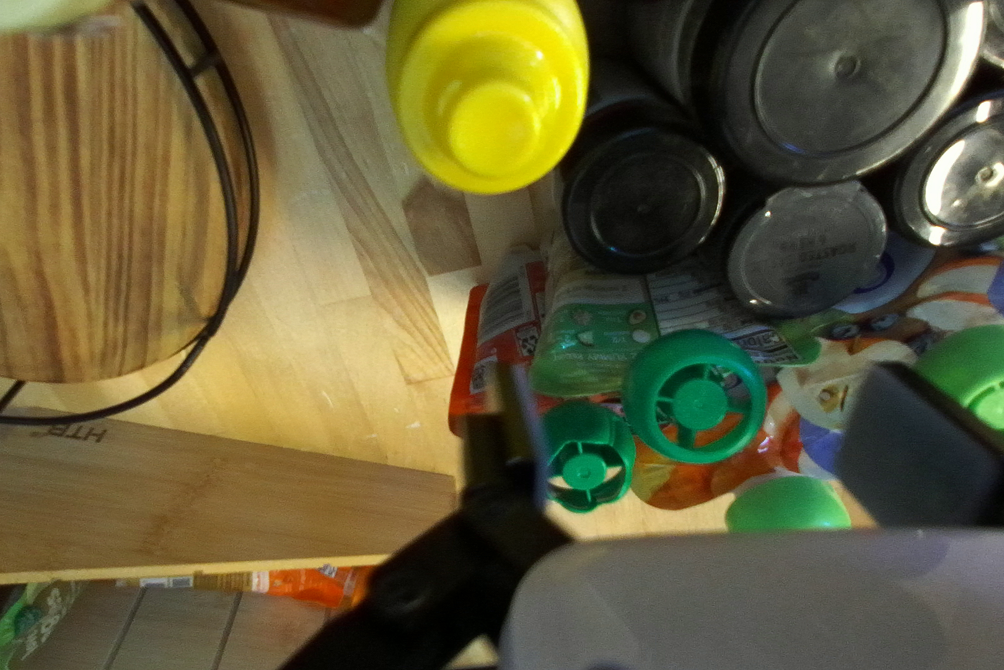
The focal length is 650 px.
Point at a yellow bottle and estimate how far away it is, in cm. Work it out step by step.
Position in the image: (488, 56)
Opposite edges: (390, 96), (585, 96)
Size in pixels = 585 - 390 = 195 px
Physical size ≈ 4.1 cm
Distance from the camera = focal length · physical size / size in pixels = 650 · 4.1 / 195 = 13.7 cm
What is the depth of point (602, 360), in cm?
19.4
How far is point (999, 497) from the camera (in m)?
0.113
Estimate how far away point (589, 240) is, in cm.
18.6
